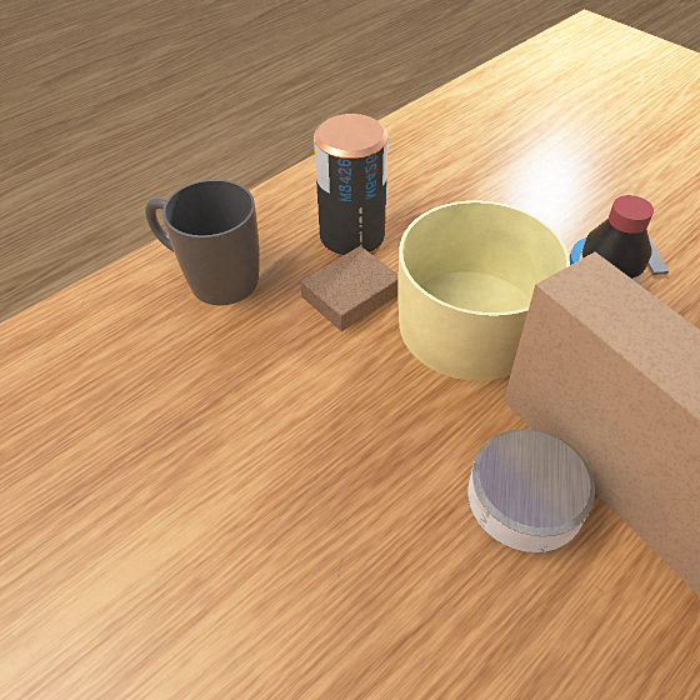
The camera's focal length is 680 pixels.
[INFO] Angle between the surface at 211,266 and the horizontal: 87 degrees
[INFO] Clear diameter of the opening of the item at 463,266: 131 millimetres
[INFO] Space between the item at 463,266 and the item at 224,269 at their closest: 130 millimetres
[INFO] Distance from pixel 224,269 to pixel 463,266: 224 millimetres
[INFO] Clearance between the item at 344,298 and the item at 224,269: 43 millimetres
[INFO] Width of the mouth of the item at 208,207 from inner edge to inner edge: 74 millimetres
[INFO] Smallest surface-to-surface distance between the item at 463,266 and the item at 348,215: 59 millimetres
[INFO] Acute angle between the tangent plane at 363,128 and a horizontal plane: 0 degrees
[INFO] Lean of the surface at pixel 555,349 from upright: 0 degrees
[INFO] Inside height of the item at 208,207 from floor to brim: 82 millimetres
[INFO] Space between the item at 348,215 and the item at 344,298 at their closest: 5 millimetres
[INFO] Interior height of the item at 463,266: 80 millimetres
